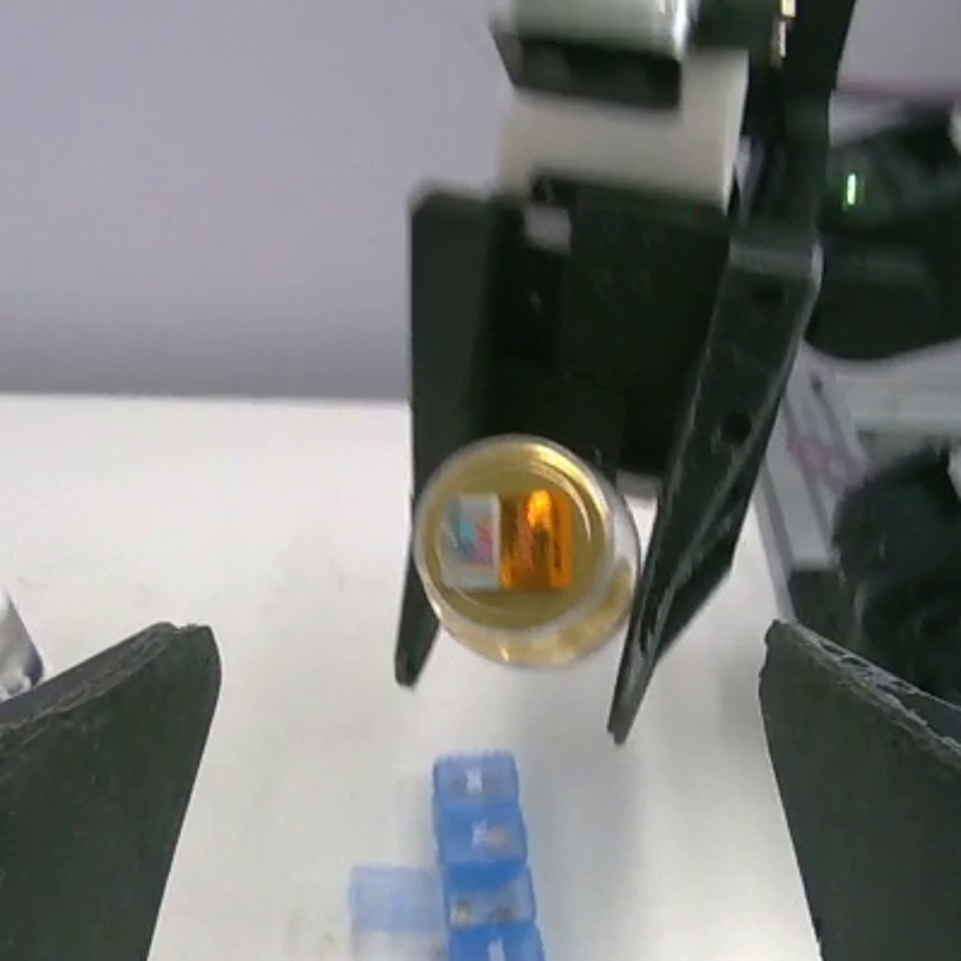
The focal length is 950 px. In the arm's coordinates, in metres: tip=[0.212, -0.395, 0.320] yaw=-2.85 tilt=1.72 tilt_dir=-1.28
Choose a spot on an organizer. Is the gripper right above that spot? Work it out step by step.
Organizer: at (494, 933)
Where the gripper would land: below the image
Offset right in the image ~ -0.001 m
Offset up in the image ~ 0.082 m
Image right, in the arm's axes = (cos(yaw), sin(yaw)) = (cos(-2.85), sin(-2.85)) = (-0.958, -0.287)
Image up, in the arm's axes = (-sin(yaw), cos(yaw)) = (0.287, -0.958)
Move = offset right * image right + offset up * image up = -0.001 * (-0.958, -0.287) + 0.082 * (0.287, -0.958) = (0.024, -0.078) m
Goal = tip + move = (0.212, -0.395) + (0.024, -0.078) = (0.236, -0.473) m
Distance to move = sqrt(0.024**2 + (-0.078)**2) = 0.082 m
Lined up (within 0.02 m)? 0.082 >= 0.02, so no
